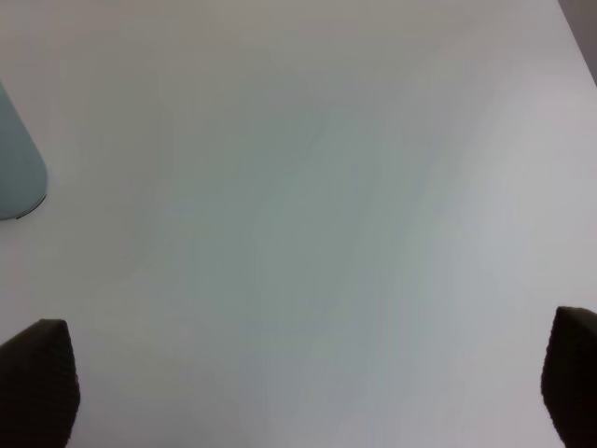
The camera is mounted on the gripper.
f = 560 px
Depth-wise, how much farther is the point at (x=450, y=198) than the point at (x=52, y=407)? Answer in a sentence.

Behind the point at (x=52, y=407), at a greater camera distance, sits the point at (x=450, y=198), by 0.364 m.

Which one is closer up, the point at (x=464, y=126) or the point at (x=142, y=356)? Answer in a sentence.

Comparing the point at (x=464, y=126) and the point at (x=142, y=356), the smaller distance from the camera belongs to the point at (x=142, y=356).

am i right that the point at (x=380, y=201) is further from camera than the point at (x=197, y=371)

Yes.

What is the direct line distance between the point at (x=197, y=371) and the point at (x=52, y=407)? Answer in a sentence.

distance from the point at (x=197, y=371) to the point at (x=52, y=407) is roughly 0.279 m

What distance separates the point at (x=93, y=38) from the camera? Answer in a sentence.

The depth of the point at (x=93, y=38) is 0.578 m.

